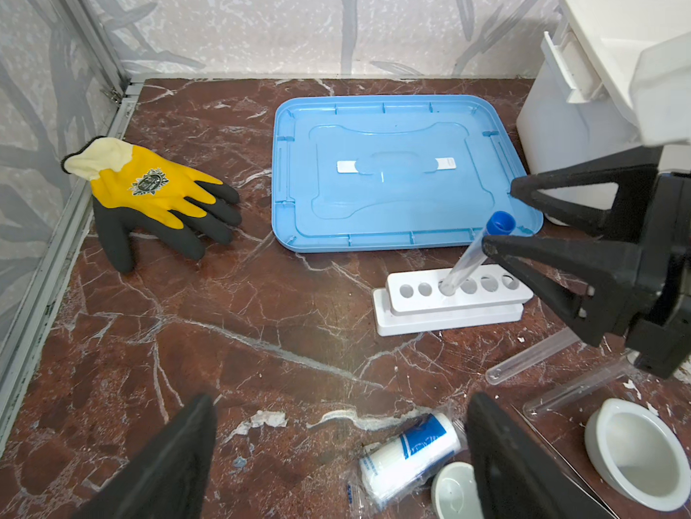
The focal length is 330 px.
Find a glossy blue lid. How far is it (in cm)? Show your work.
Position in the image: (402, 136)
Endpoints: (271, 176), (523, 168)
Apparent size = √((523 − 271)² + (176 − 168)²) = 252 px
Actual size ≈ 34.4 cm
Depth = focal length × actual size ÷ apparent size = 330 × 34.4 ÷ 252 = 45.0 cm
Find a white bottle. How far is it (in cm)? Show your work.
Position in the image: (411, 456)
Endpoints: (365, 488), (455, 429)
Apparent size = √((455 − 365)² + (488 − 429)²) = 108 px
Actual size ≈ 8.5 cm
Depth = focal length × actual size ÷ apparent size = 330 × 8.5 ÷ 108 = 26.0 cm
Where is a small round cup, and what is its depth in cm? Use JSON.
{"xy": [451, 486], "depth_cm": 25.2}
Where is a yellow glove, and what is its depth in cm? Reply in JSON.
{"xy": [148, 187], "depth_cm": 39.0}
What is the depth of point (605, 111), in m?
0.312
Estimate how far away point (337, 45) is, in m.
0.554
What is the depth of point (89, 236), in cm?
38.1
